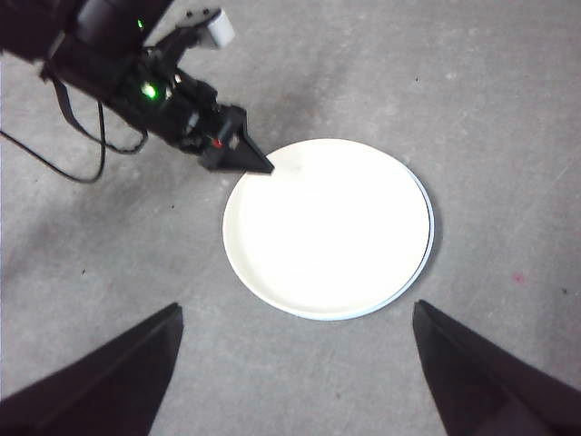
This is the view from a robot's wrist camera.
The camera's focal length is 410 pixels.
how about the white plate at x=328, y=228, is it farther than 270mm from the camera yes
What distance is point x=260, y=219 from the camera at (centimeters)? 44.5
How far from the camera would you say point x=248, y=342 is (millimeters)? 390
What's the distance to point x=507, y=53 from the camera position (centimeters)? 51.5
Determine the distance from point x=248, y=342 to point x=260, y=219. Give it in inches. 5.1
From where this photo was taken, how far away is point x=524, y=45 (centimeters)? 51.6
